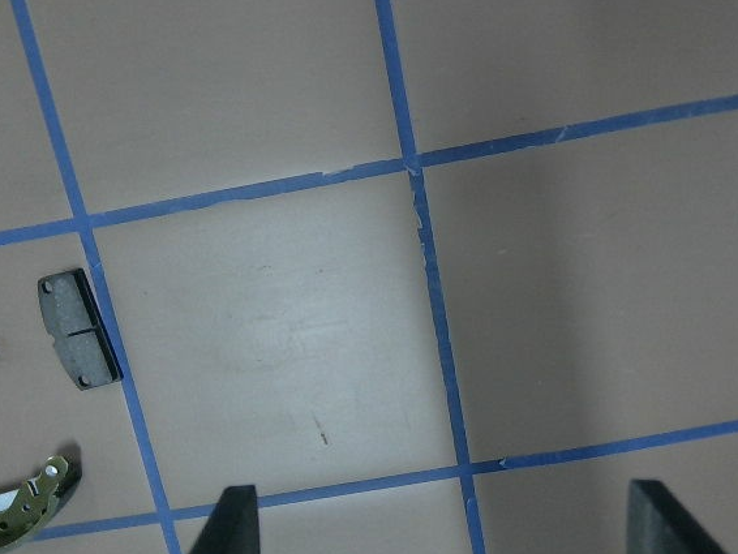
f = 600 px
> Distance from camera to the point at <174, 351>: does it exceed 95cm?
no
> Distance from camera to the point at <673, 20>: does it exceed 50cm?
no
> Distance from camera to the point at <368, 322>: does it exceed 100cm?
no
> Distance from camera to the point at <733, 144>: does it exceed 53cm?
no
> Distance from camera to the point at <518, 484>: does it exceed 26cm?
yes
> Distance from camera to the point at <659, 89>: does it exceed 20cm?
yes
